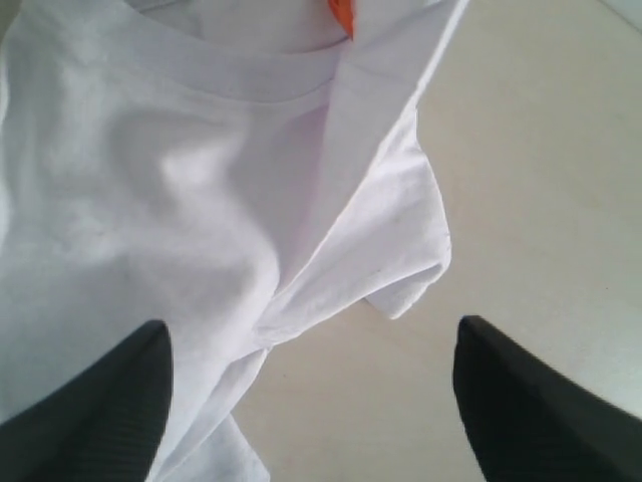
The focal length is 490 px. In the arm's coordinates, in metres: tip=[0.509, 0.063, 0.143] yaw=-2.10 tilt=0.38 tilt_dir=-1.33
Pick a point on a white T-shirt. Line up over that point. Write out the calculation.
White T-shirt: at (226, 186)
Where the gripper would land: (236, 254)
Error right in the picture ≈ -0.005 m
Error up in the picture ≈ 0.035 m
Picture right, in the arm's axes = (cos(yaw), sin(yaw)) = (cos(-2.10), sin(-2.10)) = (-0.505, -0.863)
Picture up, in the arm's axes = (-sin(yaw), cos(yaw)) = (0.863, -0.505)
Move = error right * picture right + error up * picture up = -0.005 * (-0.505, -0.863) + 0.035 * (0.863, -0.505) = (0.033, -0.013) m
Target = tip + move = (0.509, 0.063) + (0.033, -0.013) = (0.542, 0.050) m
Length of the move = sqrt(0.033^2 + (-0.013)^2) = 0.035 m
Lined up before moving (within 0.02 m)? 0.035 >= 0.02, so no
